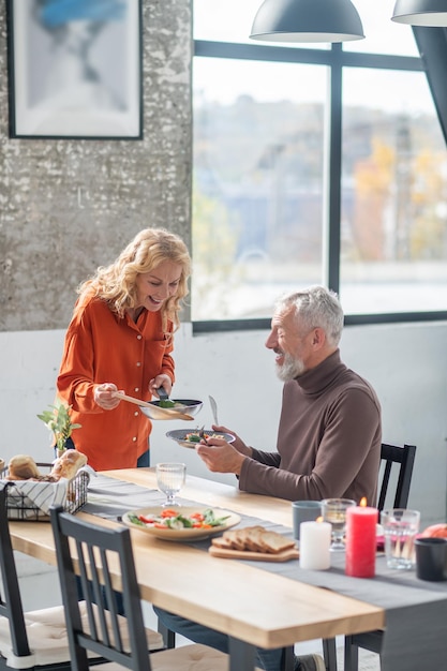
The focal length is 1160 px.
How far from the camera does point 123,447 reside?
3.68 meters

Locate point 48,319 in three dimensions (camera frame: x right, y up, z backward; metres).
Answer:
(-0.69, 0.06, -4.55)

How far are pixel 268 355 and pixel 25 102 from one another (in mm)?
1531

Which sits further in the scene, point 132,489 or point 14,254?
point 14,254

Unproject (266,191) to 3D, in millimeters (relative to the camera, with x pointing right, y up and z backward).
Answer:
(196, 660, -5289)

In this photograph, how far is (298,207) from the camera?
538 centimetres

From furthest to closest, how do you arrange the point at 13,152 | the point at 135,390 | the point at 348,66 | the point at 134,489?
the point at 348,66, the point at 13,152, the point at 135,390, the point at 134,489

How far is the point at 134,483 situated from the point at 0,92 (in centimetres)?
187

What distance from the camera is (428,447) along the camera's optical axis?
18.6 ft

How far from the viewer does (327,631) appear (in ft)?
6.68

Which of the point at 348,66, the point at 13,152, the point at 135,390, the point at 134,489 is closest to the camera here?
the point at 134,489

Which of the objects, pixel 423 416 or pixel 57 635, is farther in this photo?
pixel 423 416

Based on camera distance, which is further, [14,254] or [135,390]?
[14,254]

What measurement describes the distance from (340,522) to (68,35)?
2.65 m

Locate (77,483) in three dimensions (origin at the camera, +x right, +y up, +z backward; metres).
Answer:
(-0.36, -0.36, -2.83)

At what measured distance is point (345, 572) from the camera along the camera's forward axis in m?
2.31

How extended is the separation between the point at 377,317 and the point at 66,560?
3.40 m

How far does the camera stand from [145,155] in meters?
4.68

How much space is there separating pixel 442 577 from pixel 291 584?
300mm

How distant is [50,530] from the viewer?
270 cm

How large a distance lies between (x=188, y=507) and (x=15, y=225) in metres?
1.98

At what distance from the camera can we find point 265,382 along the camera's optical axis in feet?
16.7

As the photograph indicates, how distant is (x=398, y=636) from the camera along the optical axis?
2109mm
